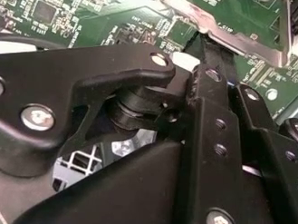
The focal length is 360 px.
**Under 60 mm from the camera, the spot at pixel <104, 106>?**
no

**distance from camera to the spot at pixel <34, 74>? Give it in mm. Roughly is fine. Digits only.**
82

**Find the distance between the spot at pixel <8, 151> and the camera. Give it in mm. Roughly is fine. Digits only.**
68

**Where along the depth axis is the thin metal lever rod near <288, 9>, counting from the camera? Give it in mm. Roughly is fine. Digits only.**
184

